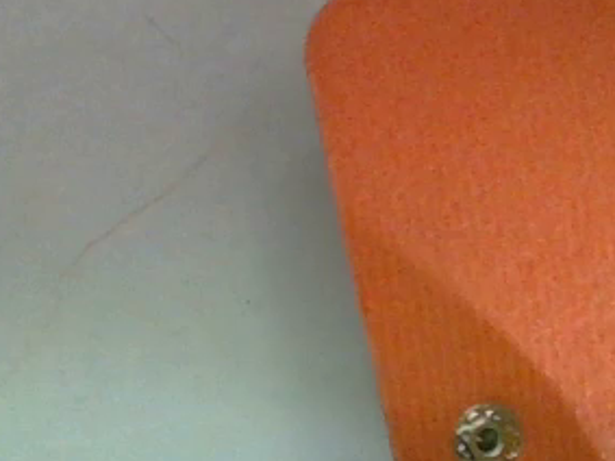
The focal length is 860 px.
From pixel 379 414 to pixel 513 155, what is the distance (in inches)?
1.81

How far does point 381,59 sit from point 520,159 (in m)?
0.019

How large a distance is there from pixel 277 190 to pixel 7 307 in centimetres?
4.5

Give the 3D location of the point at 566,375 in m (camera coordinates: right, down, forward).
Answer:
(0.028, 0.016, 0.101)

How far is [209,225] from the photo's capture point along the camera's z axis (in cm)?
12.4

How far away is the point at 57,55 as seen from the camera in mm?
122

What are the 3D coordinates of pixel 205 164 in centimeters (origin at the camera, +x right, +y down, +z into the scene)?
(-1.5, -1.0, 12.3)

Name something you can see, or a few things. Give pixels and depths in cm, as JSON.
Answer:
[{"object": "small metal snap stud", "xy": [485, 435], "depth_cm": 10.1}]

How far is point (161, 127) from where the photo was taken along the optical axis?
0.122 meters

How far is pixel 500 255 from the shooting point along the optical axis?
3.91 inches

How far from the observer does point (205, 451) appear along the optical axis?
0.127m

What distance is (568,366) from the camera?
101 millimetres

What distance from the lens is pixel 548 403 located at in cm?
10.1

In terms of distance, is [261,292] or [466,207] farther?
[261,292]

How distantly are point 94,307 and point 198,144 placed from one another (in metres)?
0.029

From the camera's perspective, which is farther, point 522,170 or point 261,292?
point 261,292

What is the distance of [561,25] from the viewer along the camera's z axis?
0.323 ft
